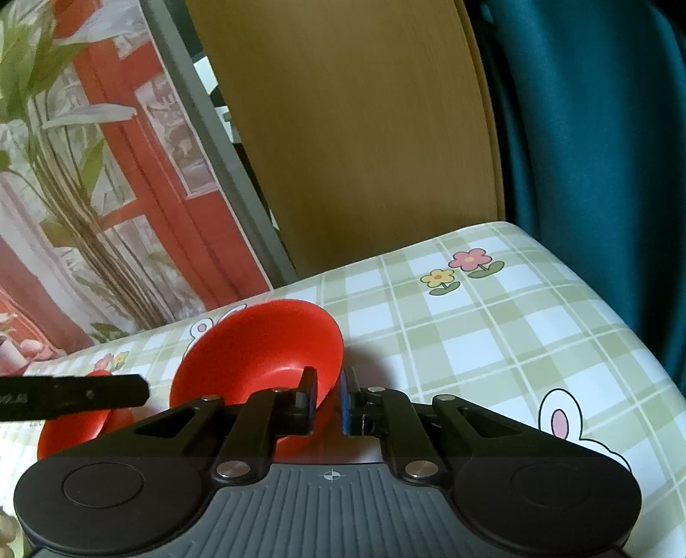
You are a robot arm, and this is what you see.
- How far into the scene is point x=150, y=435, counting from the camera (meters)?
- ~0.066 m
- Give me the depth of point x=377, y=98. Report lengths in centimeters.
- ~29.4 cm
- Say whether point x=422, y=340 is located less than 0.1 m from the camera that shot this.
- no
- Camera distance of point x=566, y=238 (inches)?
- ~10.6 in
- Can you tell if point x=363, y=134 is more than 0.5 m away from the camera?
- no
